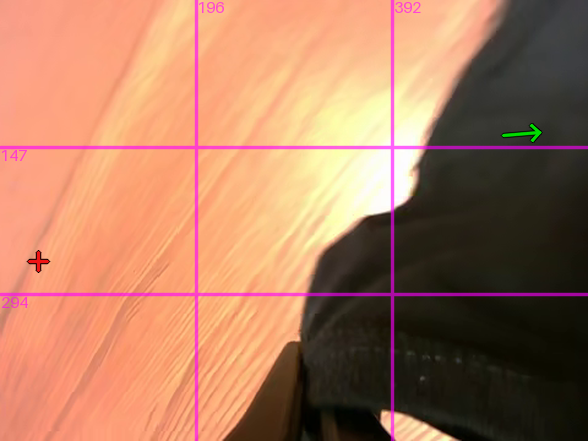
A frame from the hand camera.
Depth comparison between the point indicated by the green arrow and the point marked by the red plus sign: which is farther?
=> point marked by the red plus sign
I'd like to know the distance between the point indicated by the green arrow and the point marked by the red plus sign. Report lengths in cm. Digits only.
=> 54.7
